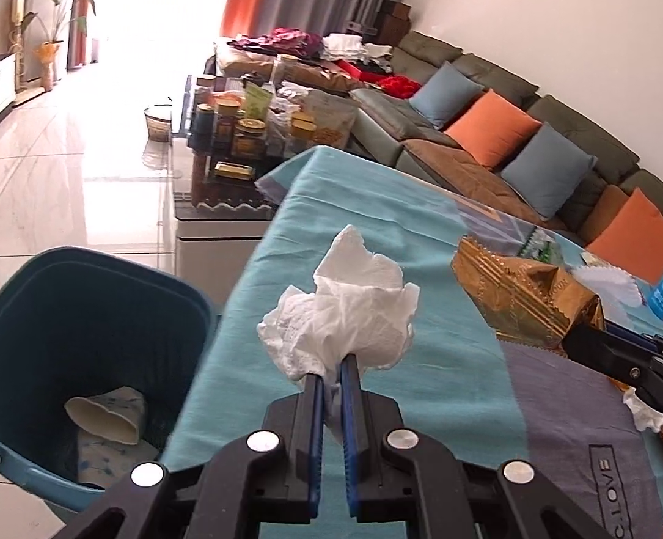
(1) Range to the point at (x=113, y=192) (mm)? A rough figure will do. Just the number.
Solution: 1339
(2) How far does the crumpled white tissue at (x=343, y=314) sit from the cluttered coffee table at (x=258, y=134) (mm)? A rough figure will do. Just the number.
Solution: 919
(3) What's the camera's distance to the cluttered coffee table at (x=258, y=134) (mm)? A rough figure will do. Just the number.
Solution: 938
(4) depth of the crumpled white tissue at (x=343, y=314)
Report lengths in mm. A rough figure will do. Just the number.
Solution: 121
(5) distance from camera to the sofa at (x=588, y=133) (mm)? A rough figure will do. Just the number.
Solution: 1400
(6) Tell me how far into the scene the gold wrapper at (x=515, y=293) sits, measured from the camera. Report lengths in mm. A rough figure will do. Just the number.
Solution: 147
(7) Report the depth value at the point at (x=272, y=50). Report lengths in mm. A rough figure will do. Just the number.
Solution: 2176
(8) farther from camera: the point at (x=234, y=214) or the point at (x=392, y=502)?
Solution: point at (x=234, y=214)
